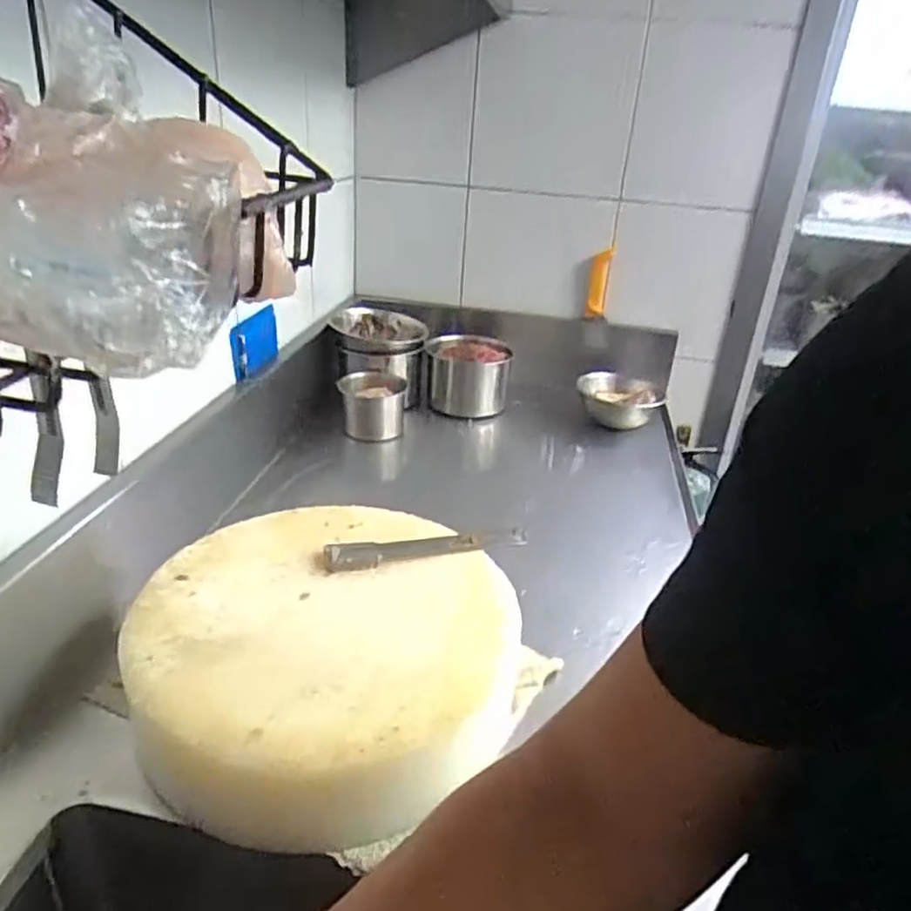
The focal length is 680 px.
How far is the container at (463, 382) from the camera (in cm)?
137.2
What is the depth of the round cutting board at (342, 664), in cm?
67.3
